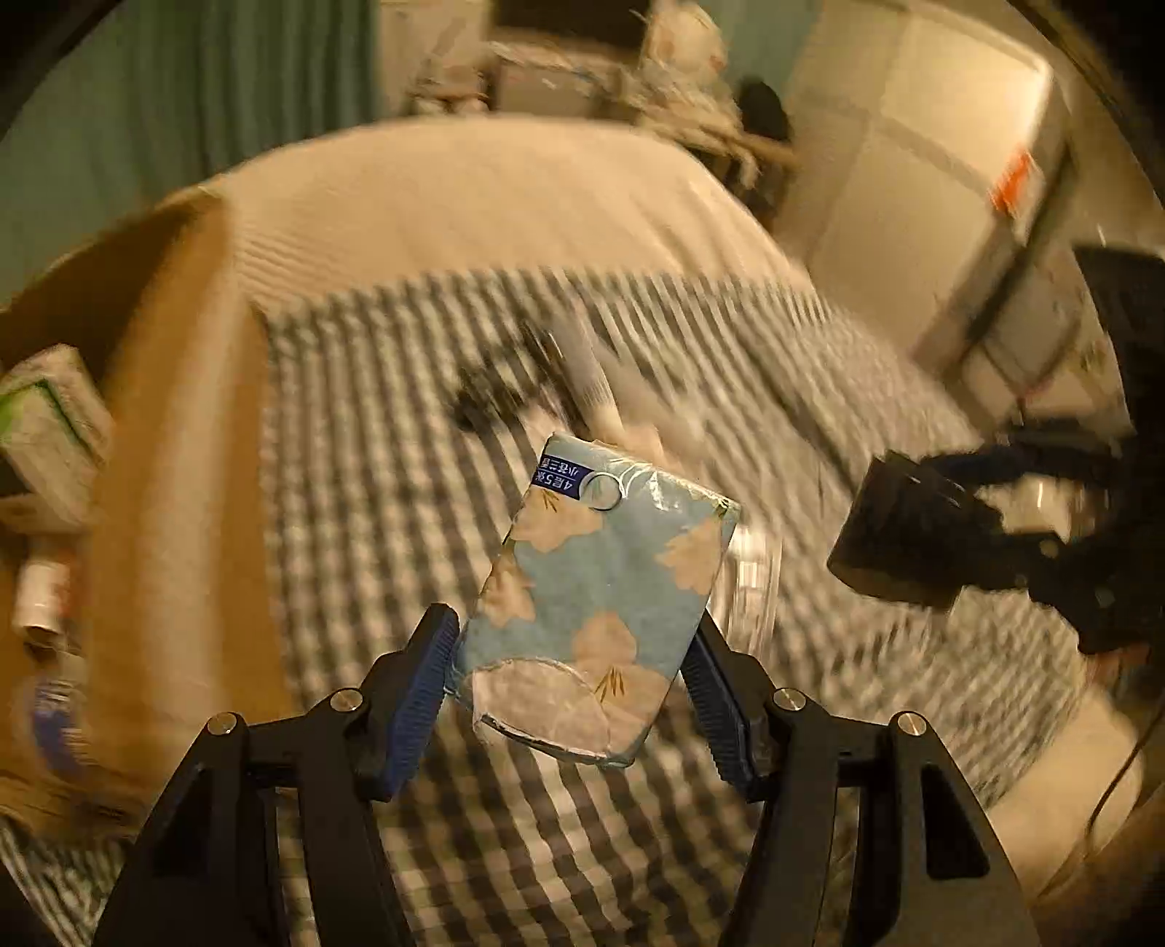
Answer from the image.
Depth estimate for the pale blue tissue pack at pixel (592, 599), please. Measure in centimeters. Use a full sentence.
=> The camera is separated from the pale blue tissue pack at pixel (592, 599) by 10.3 cm.
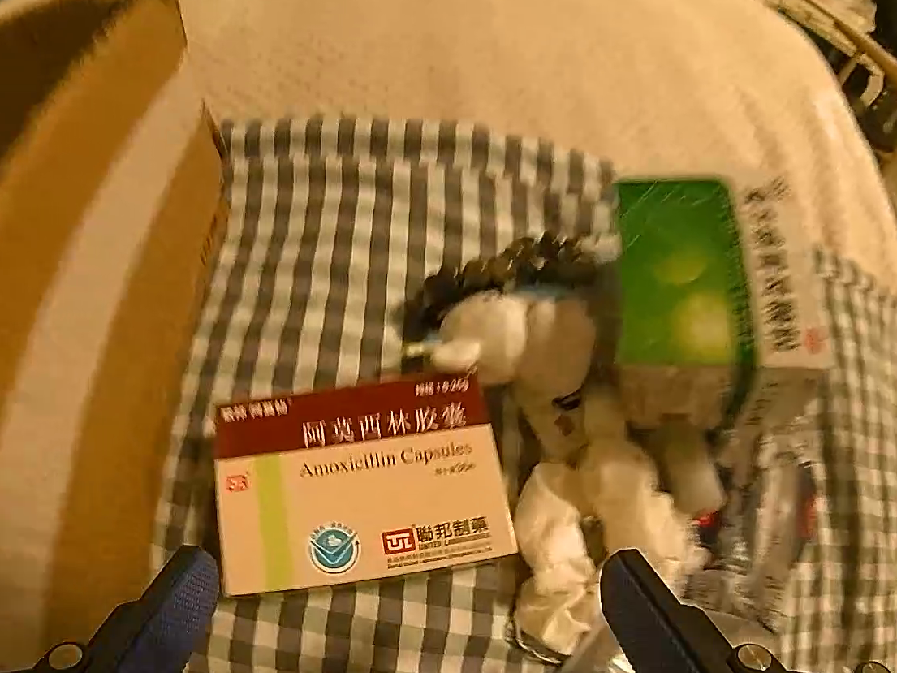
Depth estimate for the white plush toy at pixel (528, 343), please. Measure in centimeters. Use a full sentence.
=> The camera is separated from the white plush toy at pixel (528, 343) by 19.1 cm.
